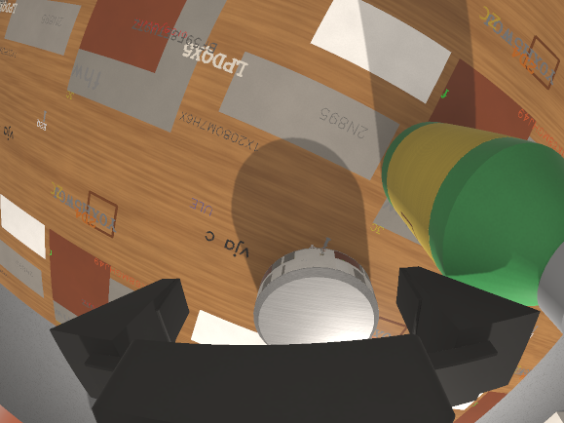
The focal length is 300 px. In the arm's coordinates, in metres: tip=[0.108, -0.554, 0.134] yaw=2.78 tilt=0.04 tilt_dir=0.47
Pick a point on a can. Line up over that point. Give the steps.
Can: pixel (315, 299)
Spot straight below the gripper: (298, 214)
Gap right in the picture ≈ 0.009 m
Gap up in the picture ≈ -0.045 m
Picture right, in the arm's axes = (cos(yaw), sin(yaw)) = (cos(2.78), sin(2.78)) = (-0.935, 0.354)
Picture up, in the arm's axes = (-sin(yaw), cos(yaw)) = (-0.354, -0.935)
Move = gap right * picture right + gap up * picture up = 0.009 * (-0.935, 0.354) + (-0.045) * (-0.354, -0.935) = (0.008, 0.045) m
Target = tip + move = (0.108, -0.554) + (0.008, 0.045) = (0.116, -0.509) m
Length of the move = sqrt(0.008^2 + 0.045^2) = 0.046 m
Lined up already (within 0.02 m)? 0.046 >= 0.02, so no
